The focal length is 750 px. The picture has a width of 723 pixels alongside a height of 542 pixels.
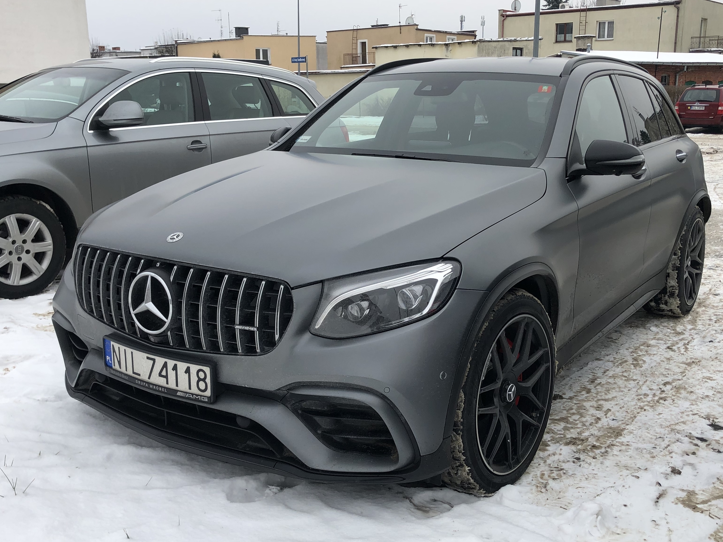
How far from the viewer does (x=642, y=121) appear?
458 centimetres

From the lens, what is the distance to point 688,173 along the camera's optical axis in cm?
496

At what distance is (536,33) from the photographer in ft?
69.2

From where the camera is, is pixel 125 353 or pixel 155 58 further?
pixel 155 58

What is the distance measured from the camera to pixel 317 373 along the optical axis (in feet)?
7.87

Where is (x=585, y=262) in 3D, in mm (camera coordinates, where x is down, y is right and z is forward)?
(-38, 1027, 3406)

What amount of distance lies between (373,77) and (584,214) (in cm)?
164

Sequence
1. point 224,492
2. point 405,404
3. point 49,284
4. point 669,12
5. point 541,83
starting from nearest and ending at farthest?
point 405,404 → point 224,492 → point 541,83 → point 49,284 → point 669,12

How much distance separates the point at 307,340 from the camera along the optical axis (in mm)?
2426

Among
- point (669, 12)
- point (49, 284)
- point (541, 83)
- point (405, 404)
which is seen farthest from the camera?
point (669, 12)

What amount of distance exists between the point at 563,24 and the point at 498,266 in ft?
193

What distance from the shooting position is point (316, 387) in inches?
95.2

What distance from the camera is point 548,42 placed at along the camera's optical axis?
55.8 meters

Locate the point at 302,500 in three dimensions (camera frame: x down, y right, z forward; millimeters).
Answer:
(865, -221, 2808)

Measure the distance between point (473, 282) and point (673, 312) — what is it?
3.12 metres

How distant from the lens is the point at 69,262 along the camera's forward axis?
127 inches

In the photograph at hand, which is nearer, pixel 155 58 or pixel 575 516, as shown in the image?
pixel 575 516

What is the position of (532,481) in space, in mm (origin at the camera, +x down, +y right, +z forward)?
(857, 696, 3013)

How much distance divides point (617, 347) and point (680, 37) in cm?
5685

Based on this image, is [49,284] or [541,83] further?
[49,284]

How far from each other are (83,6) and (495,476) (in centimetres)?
3203

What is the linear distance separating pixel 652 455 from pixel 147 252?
2.30m

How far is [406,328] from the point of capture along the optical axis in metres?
2.42
